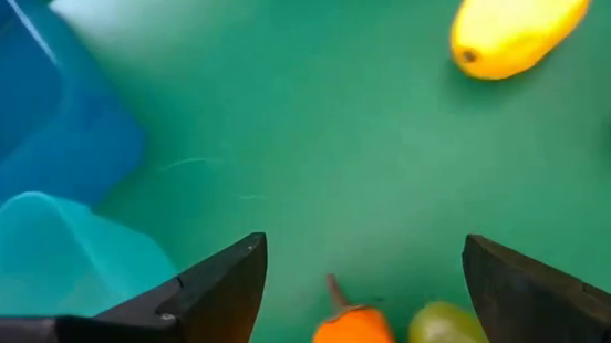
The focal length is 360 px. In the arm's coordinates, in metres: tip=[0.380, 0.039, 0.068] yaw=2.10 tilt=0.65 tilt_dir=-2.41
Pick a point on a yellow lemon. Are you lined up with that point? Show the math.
Yellow lemon: pixel (513, 23)
Going straight down, the gripper lands at: (370, 273)
Error right in the picture ~ 0.078 m
Error up in the picture ~ 0.119 m
Picture right, in the arm's axes = (cos(yaw), sin(yaw)) = (cos(2.10), sin(2.10)) = (-0.505, 0.863)
Picture up, in the arm's axes = (-sin(yaw), cos(yaw)) = (-0.863, -0.505)
Move = error right * picture right + error up * picture up = 0.078 * (-0.505, 0.863) + 0.119 * (-0.863, -0.505) = (-0.142, 0.007) m
Target = tip + move = (0.380, 0.039) + (-0.142, 0.007) = (0.238, 0.046) m
Distance to move = sqrt((-0.142)**2 + 0.007**2) = 0.142 m
Lined up (within 0.02 m)? 0.142 >= 0.02, so no
